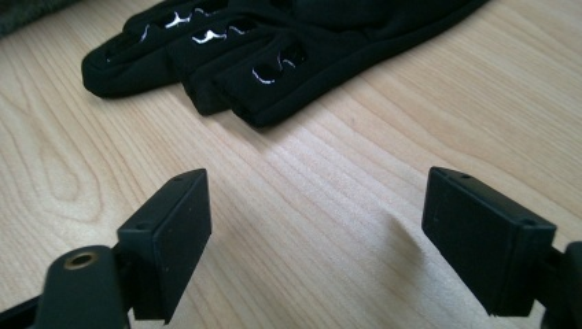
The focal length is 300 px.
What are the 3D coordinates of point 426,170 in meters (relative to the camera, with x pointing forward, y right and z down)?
(0.123, 0.056, 0.003)

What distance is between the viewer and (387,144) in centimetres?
12.9

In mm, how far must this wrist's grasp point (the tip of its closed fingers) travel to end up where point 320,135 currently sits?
27

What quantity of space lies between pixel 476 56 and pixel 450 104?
0.040 meters

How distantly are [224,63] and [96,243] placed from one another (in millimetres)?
86

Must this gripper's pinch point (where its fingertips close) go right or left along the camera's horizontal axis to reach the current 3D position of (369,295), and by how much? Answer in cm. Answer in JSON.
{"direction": "right", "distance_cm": 1.8}

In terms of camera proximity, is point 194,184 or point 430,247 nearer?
point 194,184

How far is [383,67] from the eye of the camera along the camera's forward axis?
0.495ft

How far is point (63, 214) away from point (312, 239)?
9.2 cm

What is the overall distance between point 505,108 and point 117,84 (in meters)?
0.178

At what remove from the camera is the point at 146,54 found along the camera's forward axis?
0.133m

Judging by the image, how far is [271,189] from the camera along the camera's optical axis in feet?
0.385

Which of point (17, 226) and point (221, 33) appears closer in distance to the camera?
point (17, 226)

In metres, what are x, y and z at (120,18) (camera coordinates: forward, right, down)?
(0.165, -0.095, -0.081)

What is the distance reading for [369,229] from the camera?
11.1 centimetres

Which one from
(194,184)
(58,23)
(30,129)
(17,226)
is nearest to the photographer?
(194,184)

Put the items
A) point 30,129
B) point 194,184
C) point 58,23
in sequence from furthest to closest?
point 58,23
point 30,129
point 194,184

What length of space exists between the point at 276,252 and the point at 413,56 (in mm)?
122

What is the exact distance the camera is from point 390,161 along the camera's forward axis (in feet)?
0.409

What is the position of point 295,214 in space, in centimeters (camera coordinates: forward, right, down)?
(11.3, 0.2, 1.9)

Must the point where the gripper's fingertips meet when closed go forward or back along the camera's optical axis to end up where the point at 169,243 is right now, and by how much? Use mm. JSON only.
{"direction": "back", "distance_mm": 48}

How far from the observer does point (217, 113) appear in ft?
0.441

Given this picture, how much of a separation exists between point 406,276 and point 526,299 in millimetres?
43

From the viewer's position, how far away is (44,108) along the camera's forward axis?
0.133 m

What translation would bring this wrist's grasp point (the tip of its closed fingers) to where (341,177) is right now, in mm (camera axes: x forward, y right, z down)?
(8, 12, -1)

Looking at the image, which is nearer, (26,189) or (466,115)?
(26,189)

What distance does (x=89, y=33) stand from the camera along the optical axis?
15.8 cm
